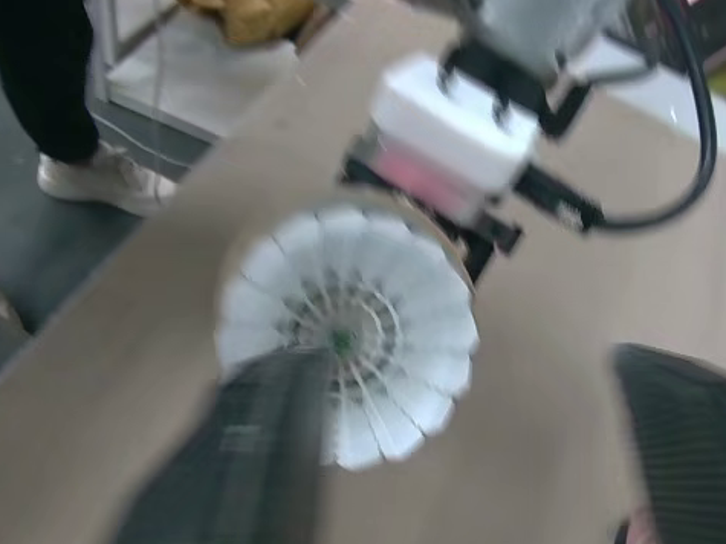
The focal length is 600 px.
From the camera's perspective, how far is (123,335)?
0.267 meters

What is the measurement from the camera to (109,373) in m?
0.255

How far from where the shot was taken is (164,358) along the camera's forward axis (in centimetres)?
26.4

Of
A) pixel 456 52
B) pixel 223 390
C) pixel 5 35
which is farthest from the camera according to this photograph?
pixel 5 35

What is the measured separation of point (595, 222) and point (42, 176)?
4.033 ft

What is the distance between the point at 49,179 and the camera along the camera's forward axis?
1.195m

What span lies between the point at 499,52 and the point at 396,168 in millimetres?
72

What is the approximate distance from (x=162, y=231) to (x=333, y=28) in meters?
0.236

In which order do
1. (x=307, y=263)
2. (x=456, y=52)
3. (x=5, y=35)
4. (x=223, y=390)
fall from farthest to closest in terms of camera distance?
(x=5, y=35), (x=456, y=52), (x=307, y=263), (x=223, y=390)

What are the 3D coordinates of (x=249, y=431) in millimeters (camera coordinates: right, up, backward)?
(-13, -18, -68)

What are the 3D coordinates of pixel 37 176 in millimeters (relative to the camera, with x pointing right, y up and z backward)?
(-646, 188, -1255)

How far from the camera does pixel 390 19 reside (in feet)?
1.607

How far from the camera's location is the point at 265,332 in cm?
16.5

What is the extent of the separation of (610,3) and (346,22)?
0.950 feet

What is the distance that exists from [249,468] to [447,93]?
0.139 metres

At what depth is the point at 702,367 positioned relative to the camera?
78mm

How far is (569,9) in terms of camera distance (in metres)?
0.213

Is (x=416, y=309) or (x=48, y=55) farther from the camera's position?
(x=48, y=55)

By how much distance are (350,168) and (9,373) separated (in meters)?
0.160

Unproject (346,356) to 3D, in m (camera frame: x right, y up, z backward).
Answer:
(-0.005, -0.024, -0.167)

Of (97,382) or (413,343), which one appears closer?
(413,343)

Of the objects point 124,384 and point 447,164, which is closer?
point 447,164

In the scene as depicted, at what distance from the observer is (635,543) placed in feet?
0.818
